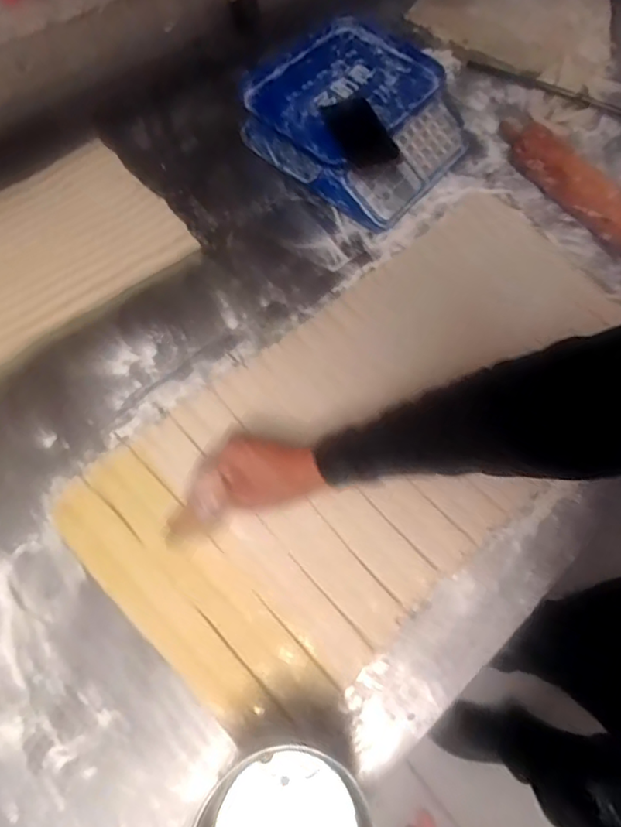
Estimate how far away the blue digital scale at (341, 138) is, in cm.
97.4
